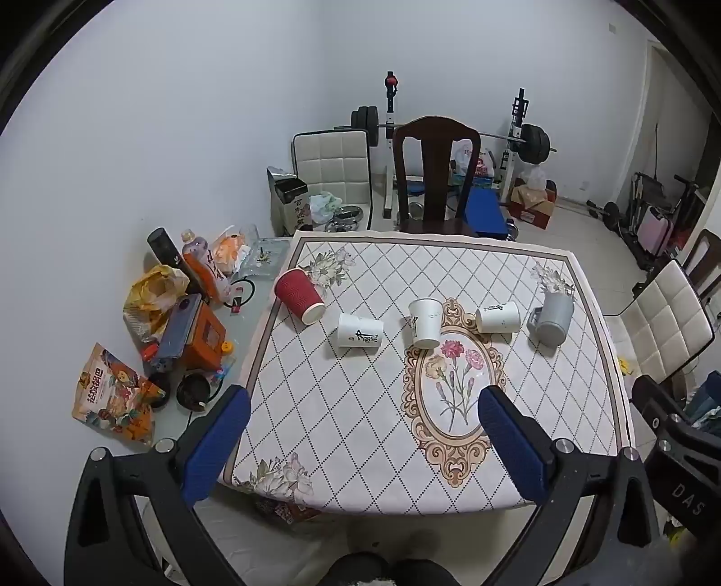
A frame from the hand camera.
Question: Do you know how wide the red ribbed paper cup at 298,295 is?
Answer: 79 mm wide.

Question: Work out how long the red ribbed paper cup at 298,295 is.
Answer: It's about 131 mm long.

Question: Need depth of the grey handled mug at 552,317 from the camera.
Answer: I'd say 498 mm.

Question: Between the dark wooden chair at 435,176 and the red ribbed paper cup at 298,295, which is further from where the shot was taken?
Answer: The dark wooden chair, I'd say.

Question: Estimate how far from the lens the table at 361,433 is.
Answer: That's 466 mm.

